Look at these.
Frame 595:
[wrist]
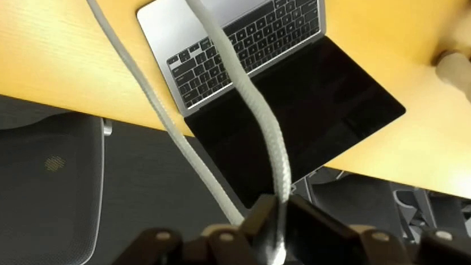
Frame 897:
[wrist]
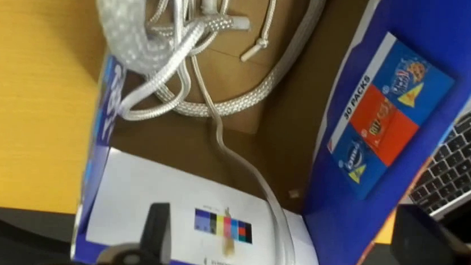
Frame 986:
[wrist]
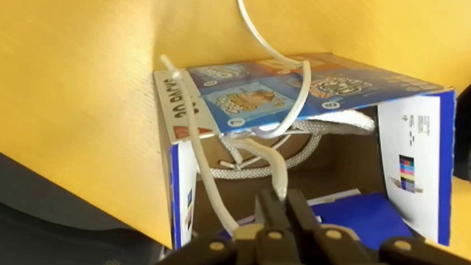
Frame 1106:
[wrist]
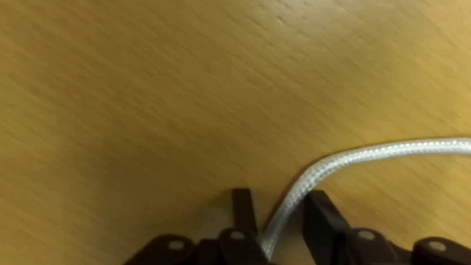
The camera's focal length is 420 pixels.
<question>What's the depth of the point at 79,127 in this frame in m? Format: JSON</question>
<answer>{"result_m": 0.16}</answer>
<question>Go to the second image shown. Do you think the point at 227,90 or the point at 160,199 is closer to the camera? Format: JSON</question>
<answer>{"result": "point at 160,199"}</answer>
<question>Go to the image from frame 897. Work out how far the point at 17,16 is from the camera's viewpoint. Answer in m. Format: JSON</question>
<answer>{"result_m": 0.36}</answer>
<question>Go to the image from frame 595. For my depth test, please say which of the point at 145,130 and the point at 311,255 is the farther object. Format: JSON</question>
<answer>{"result": "point at 145,130"}</answer>
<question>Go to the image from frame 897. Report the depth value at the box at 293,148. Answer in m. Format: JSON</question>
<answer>{"result_m": 0.35}</answer>
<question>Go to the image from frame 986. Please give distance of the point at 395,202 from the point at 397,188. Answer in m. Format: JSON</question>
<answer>{"result_m": 0.02}</answer>
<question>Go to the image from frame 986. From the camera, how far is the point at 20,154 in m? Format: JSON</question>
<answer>{"result_m": 0.53}</answer>
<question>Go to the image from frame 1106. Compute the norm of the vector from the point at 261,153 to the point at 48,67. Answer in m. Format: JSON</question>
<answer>{"result_m": 0.09}</answer>
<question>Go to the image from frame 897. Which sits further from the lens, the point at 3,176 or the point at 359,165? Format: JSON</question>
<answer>{"result": "point at 3,176"}</answer>
